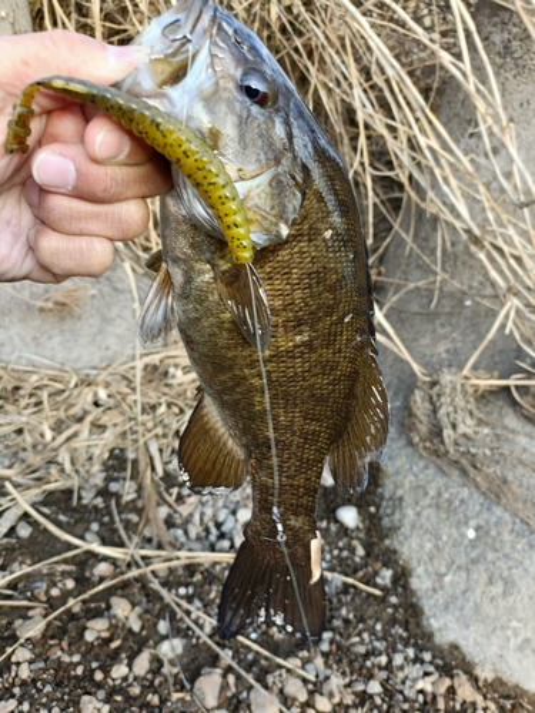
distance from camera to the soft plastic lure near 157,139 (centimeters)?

It's 36.6 cm away.

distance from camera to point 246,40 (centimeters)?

It's 39.3 cm away.

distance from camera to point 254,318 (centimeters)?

It's 41.1 cm away.

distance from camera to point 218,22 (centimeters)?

It's 38.7 cm away.

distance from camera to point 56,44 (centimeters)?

It's 39.2 cm away.

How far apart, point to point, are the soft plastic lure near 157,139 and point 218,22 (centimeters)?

~5.9 cm

